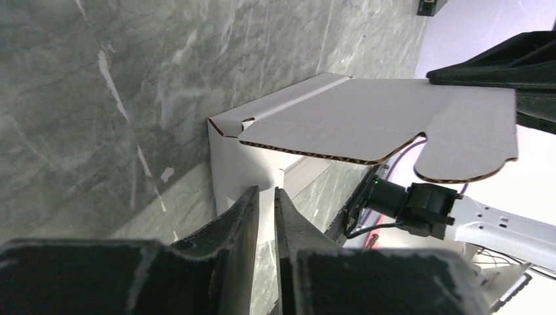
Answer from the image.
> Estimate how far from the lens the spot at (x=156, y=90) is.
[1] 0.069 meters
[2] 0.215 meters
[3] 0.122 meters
3
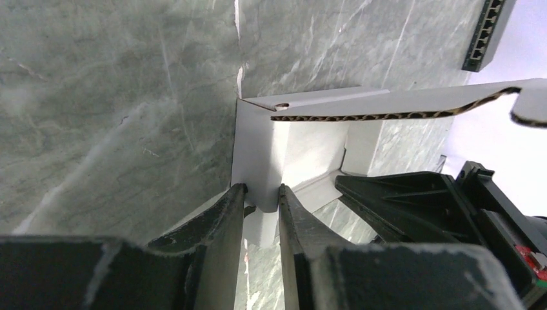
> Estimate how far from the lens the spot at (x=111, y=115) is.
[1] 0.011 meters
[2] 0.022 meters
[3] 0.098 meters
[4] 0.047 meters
3
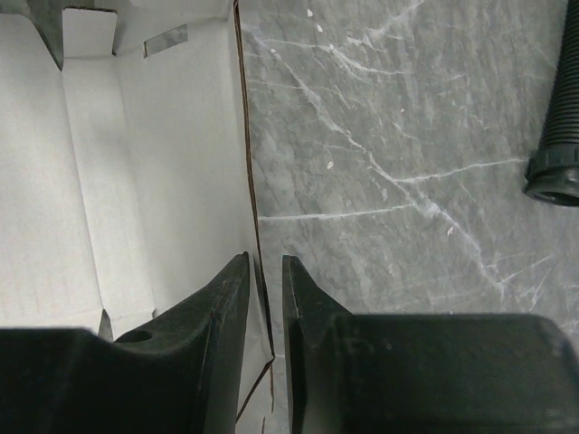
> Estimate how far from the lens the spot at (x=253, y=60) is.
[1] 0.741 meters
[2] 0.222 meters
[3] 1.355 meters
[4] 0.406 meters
2
